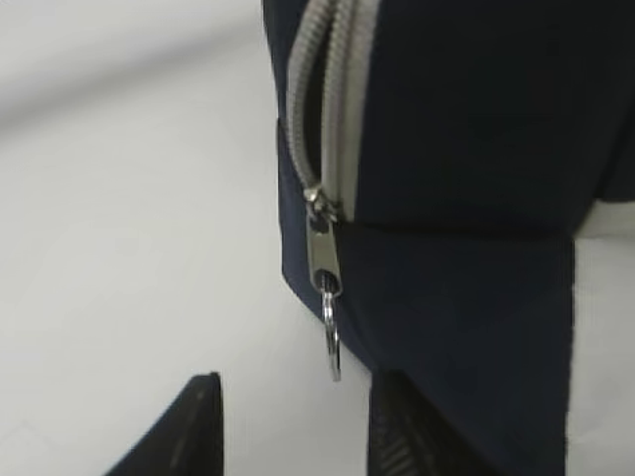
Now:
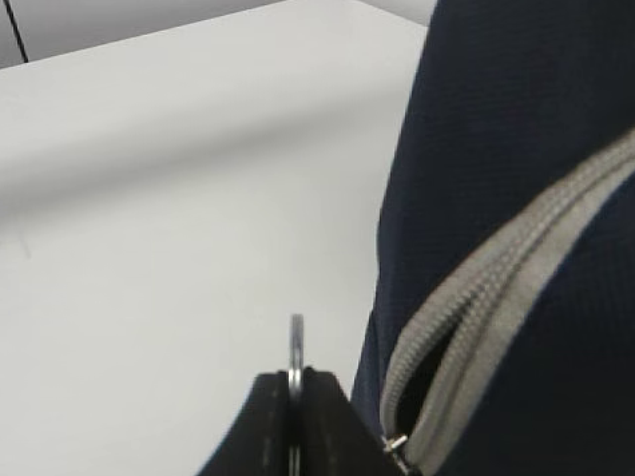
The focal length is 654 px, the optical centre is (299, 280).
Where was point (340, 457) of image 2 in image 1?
on the gripper
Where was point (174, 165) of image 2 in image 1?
[94, 88]
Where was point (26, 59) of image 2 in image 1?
out of view
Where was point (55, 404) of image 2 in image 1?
out of view
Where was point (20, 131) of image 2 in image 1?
out of view
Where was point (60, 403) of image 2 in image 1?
[4, 306]
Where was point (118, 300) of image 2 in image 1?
[51, 211]
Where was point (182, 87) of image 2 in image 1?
[95, 19]
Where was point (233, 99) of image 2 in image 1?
[148, 23]
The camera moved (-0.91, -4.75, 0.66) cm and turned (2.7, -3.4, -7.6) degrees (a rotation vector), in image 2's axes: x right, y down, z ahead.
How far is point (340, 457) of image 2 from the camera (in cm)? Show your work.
Same point in image 1: it moves with the camera, so can't triangulate
Depth ~ 8.8 cm
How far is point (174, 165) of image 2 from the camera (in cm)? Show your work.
Same point in image 1: (94, 88)
Lens distortion: small
Without the rotation = (94, 88) rotated by (-2.7, 3.4, 7.6) degrees = (162, 102)
Disparity in y = 102 - 165 = -63 px
Pixels from centre = 102 - 280 = -178 px
Depth = (focal length * move down - pixels from centre * move ahead) / disparity = (654 * (-4.75) - (-178) * 0.66) / (-63) = (-3106.5 - (-117.48)) / (-63) = -2989.02 / (-63) = 47.4 cm
